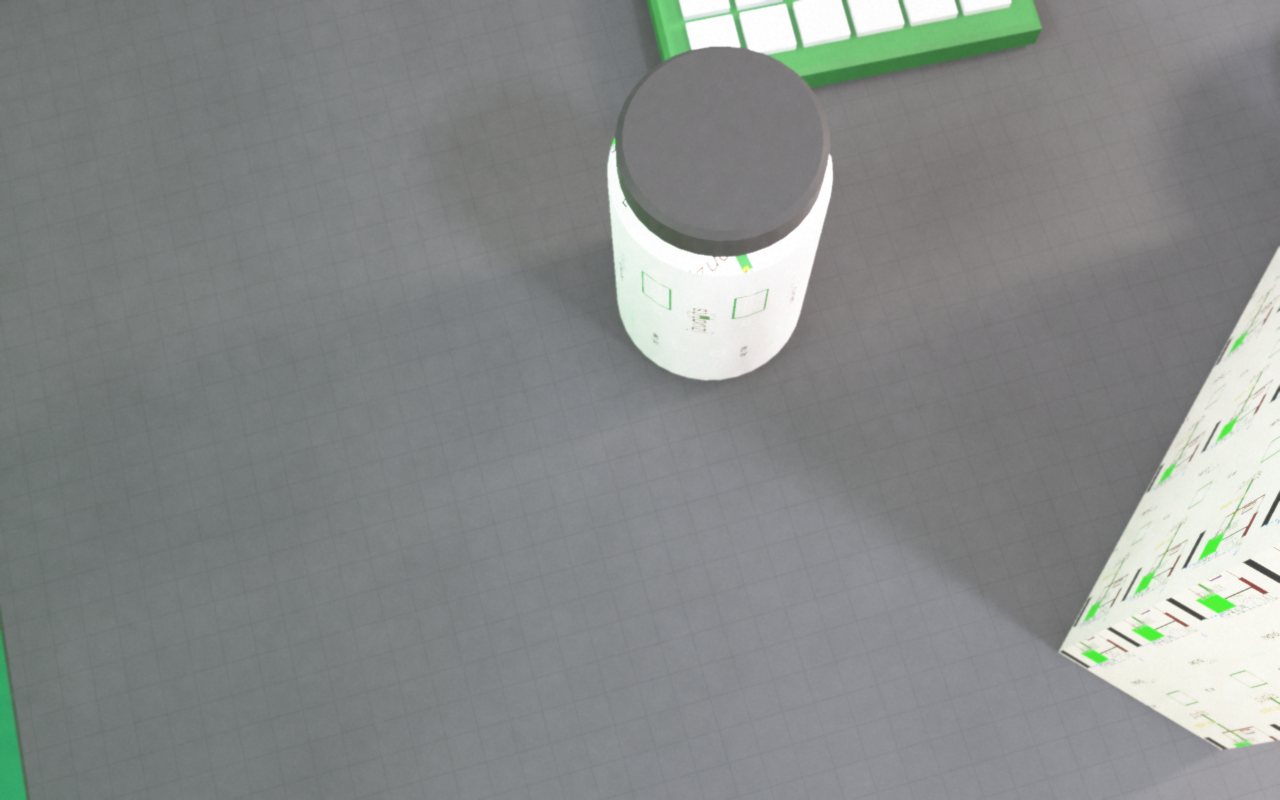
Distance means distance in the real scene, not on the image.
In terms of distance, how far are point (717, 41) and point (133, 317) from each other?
0.719 ft

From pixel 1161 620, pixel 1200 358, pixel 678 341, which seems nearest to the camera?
pixel 1161 620

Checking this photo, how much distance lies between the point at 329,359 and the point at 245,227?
5.7 centimetres

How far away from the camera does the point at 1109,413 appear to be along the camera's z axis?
484 mm

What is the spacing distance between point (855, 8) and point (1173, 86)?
0.116 meters

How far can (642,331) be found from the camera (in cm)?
46.6

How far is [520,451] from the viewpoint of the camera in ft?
1.586

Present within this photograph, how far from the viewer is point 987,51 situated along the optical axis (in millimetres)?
520

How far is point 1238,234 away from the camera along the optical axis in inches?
19.75

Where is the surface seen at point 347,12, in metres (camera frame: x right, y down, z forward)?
(-0.105, -0.139, 0.531)

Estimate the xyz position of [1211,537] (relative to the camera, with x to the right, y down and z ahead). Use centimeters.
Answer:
(13.7, 3.3, 35.5)

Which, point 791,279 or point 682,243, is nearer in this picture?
point 682,243

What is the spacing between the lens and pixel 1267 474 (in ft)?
1.108

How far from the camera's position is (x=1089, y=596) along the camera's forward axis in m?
0.465

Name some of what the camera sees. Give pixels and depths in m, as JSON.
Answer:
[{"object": "jar", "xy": [717, 208], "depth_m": 0.379}]

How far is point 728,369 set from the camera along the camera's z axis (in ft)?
1.556

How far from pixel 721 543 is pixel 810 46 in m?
0.174
